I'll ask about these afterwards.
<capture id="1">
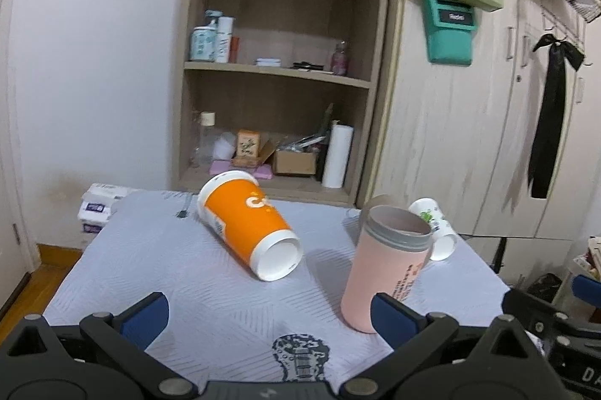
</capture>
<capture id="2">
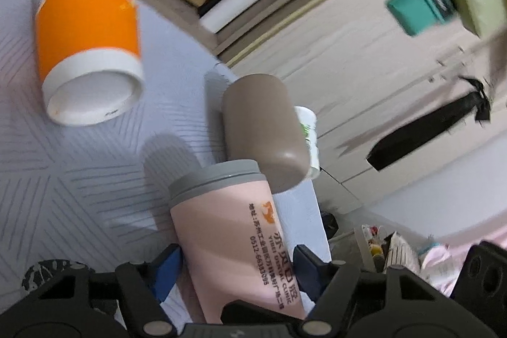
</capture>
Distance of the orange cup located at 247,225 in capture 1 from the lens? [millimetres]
343 mm
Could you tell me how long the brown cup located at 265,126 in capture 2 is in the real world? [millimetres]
121 mm
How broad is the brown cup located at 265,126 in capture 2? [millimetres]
73 mm
